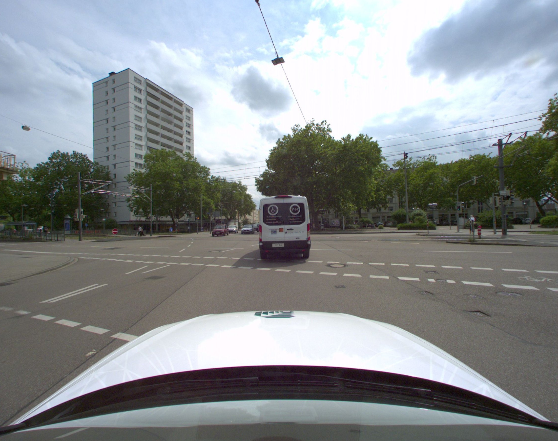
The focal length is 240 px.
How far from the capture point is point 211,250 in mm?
13760

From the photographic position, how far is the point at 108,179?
64417 mm

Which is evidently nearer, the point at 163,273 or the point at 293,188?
the point at 163,273

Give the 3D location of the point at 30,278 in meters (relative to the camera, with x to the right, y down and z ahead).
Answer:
(-8.73, 2.00, 8.08)

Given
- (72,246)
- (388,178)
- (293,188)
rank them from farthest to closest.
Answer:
(388,178)
(293,188)
(72,246)

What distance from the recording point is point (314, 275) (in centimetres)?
680

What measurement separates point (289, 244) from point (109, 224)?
65222 millimetres

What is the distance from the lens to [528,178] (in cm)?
4906

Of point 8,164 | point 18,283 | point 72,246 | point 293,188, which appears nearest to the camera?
point 18,283

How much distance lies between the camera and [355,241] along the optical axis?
16.2m

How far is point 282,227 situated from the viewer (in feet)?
28.6

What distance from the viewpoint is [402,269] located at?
7.18 m

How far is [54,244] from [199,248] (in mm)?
21445

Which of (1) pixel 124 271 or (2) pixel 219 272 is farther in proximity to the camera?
(1) pixel 124 271

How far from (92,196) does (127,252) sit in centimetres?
6197

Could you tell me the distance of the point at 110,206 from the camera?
67837 mm

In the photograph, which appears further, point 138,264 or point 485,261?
point 138,264

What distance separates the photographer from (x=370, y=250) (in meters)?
11.4

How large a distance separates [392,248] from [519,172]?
5697 centimetres

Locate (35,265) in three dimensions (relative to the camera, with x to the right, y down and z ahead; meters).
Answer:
(-10.36, 1.91, 9.80)

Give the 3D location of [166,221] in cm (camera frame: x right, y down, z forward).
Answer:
(-3666, 34, 7654)

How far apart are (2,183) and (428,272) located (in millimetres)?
20323

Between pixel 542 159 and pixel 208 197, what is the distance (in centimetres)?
7172
